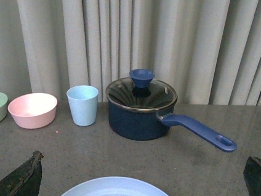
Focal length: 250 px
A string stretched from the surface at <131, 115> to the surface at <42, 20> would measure 328 millimeters.
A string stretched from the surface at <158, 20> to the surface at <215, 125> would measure 315 millimeters.
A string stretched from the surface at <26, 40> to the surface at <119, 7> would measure 250 millimeters.
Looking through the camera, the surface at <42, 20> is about 609 millimeters away.
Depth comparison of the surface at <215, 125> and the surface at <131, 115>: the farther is the surface at <215, 125>.
